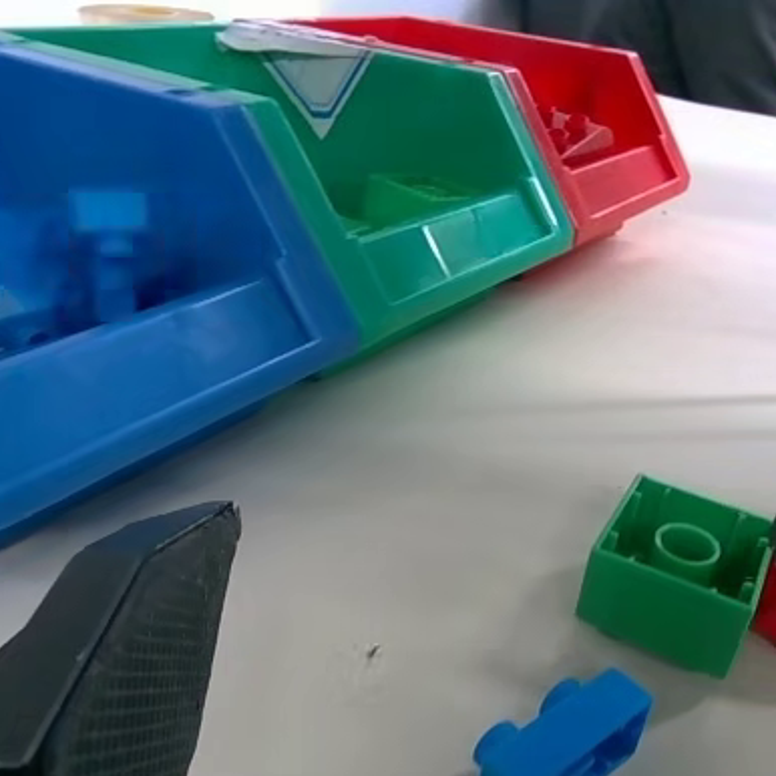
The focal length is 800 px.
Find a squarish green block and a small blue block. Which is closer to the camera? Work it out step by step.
Squarish green block: at (676, 573), depth ≈ 16.6 cm
Small blue block: at (541, 764), depth ≈ 12.7 cm
Depths: 12.7 < 16.6
Closer: small blue block
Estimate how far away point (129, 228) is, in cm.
22.5
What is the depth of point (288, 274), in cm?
20.0
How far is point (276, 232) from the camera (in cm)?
20.0
